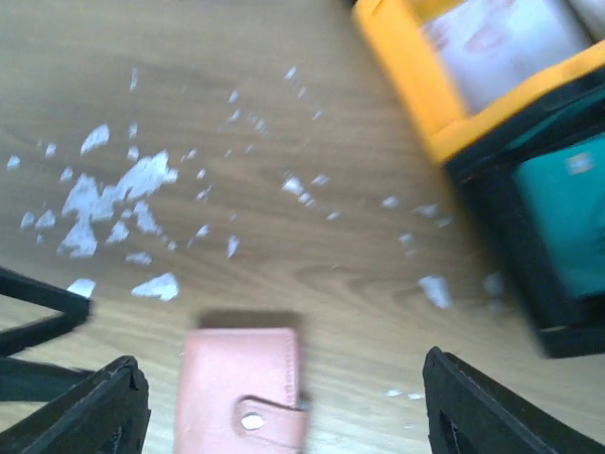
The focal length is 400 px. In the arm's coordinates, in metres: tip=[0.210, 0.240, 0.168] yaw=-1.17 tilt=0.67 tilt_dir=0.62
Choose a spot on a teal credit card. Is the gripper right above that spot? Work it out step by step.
Teal credit card: pixel (561, 183)
Spot straight below the gripper: (329, 341)
Offset right in the image: about 0.141 m
Offset up in the image: about 0.091 m
Image right, in the arm's axes = (cos(yaw), sin(yaw)) = (cos(-1.17), sin(-1.17)) = (0.390, -0.921)
Image up, in the arm's axes = (-sin(yaw), cos(yaw)) = (0.921, 0.390)
Move = offset right * image right + offset up * image up = 0.141 * (0.390, -0.921) + 0.091 * (0.921, 0.390) = (0.139, -0.094) m
Goal = tip + move = (0.210, 0.240) + (0.139, -0.094) = (0.349, 0.146) m
Length of the move = sqrt(0.139^2 + (-0.094)^2) = 0.168 m
Lined up (within 0.02 m)? 0.168 >= 0.02, so no
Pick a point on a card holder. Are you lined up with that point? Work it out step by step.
Card holder: pixel (241, 423)
Spot straight below the gripper: (329, 341)
Offset right in the image: about -0.051 m
Offset up in the image: about -0.044 m
Image right, in the arm's axes = (cos(yaw), sin(yaw)) = (cos(-1.17), sin(-1.17)) = (0.390, -0.921)
Image up, in the arm's axes = (-sin(yaw), cos(yaw)) = (0.921, 0.390)
Move = offset right * image right + offset up * image up = -0.051 * (0.390, -0.921) + (-0.044) * (0.921, 0.390) = (-0.060, 0.030) m
Goal = tip + move = (0.210, 0.240) + (-0.060, 0.030) = (0.150, 0.270) m
Length of the move = sqrt((-0.060)^2 + 0.030^2) = 0.067 m
Lined up (within 0.02 m)? 0.067 >= 0.02, so no
